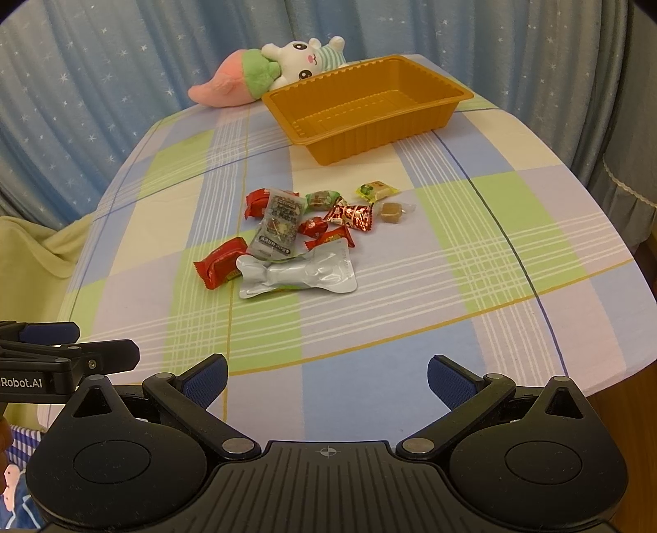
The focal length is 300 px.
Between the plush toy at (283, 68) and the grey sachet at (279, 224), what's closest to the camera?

The grey sachet.

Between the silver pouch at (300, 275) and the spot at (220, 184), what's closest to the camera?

The silver pouch at (300, 275).

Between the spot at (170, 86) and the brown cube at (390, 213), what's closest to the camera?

The brown cube at (390, 213).

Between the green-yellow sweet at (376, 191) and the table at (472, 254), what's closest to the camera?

The table.

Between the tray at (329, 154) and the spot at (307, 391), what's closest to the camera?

The spot at (307, 391).

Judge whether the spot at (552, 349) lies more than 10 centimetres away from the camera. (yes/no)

Yes.

